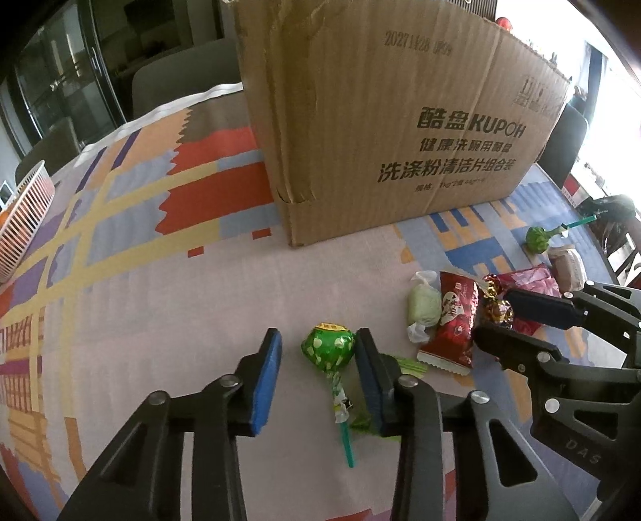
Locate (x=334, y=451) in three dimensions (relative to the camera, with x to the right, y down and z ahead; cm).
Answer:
(0.8, 8.9, 10.0)

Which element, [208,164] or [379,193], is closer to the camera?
[379,193]

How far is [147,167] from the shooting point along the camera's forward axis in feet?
0.735

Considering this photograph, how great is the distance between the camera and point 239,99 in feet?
1.011

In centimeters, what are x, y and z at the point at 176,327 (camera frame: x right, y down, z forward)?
(-8.7, 3.4, 13.2)

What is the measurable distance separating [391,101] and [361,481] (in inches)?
6.95

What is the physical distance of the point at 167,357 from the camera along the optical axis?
12.3 cm

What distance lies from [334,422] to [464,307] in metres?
0.093

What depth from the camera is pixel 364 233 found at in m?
0.164

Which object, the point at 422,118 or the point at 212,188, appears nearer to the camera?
the point at 422,118

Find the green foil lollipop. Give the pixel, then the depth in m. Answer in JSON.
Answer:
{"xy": [327, 346], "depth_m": 0.106}

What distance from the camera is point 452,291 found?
12.8cm

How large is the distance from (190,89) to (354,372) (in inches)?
25.57

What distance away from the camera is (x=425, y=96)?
0.257 feet

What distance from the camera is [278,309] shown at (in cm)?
13.8

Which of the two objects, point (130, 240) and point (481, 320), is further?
point (130, 240)

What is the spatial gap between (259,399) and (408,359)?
83 millimetres

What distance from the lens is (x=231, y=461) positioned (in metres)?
0.046
